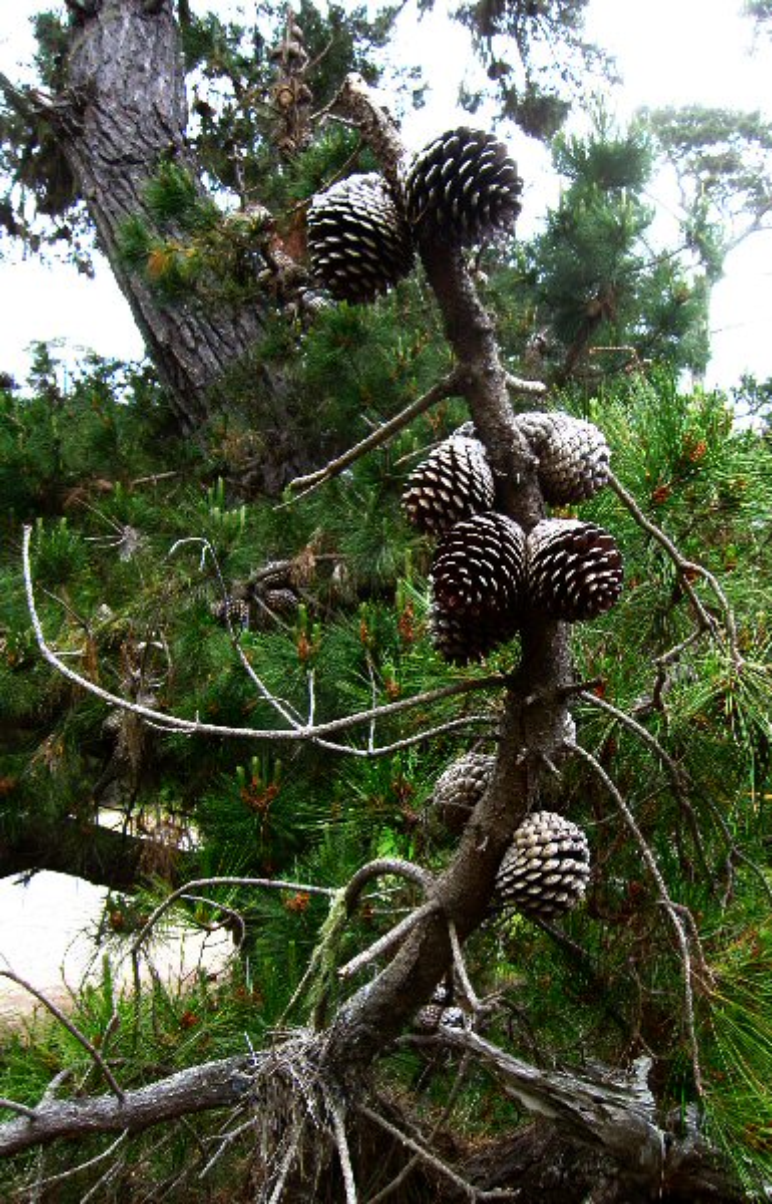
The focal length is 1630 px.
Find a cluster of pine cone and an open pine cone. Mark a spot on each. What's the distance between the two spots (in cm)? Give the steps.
Cluster of pine cone: pixel (502, 548), depth ≈ 128.5 cm
Open pine cone: pixel (478, 586), depth ≈ 127.0 cm
Offset in the image plane ≈ 3.6 cm
Depth offset = 128.5 - 127.0 = 1.5 cm
Straight-line distance = √(offset in the image plane² + depth offset²) = √(3.6² + 1.5²) = 3.9 cm
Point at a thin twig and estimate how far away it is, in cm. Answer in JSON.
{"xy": [255, 735], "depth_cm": 130.8}
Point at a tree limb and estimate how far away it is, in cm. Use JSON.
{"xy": [375, 436], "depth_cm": 132.5}
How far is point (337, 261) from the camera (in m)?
1.309
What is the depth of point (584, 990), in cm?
164.3
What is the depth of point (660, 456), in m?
1.596
